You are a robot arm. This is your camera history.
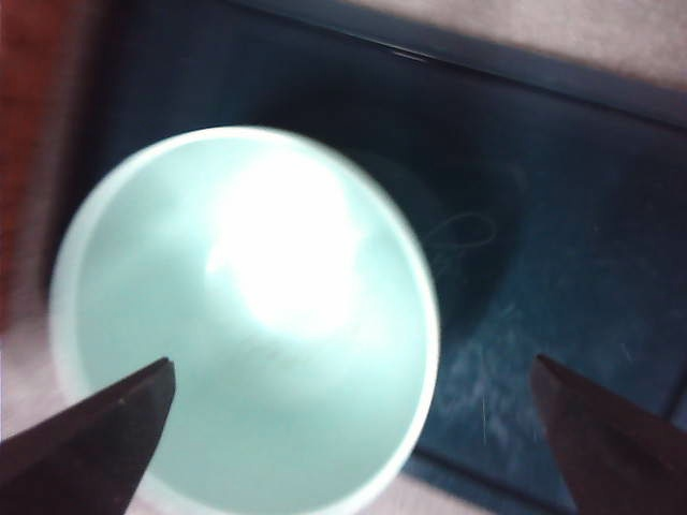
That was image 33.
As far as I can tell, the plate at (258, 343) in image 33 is 204 mm from the camera.
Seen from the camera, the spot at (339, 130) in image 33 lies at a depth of 186 mm.
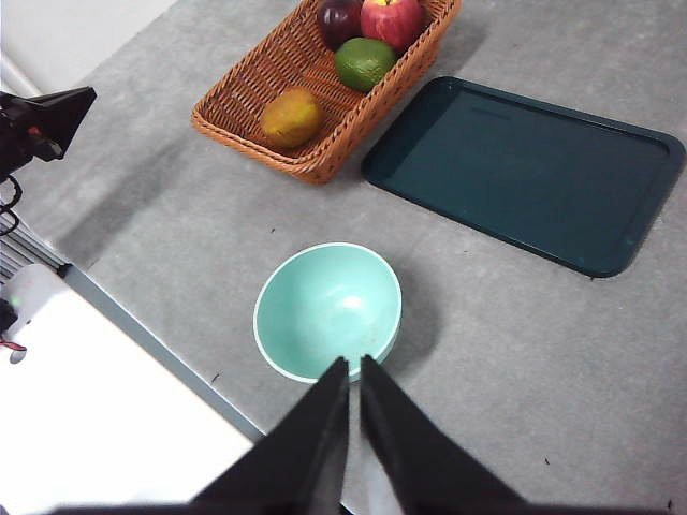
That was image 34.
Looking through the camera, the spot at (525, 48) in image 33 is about 170 mm away.
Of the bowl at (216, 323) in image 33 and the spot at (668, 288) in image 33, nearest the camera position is the spot at (668, 288) in image 33.
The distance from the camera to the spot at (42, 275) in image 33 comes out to 230 mm.
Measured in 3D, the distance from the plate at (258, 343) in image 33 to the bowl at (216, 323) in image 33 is 20 mm.
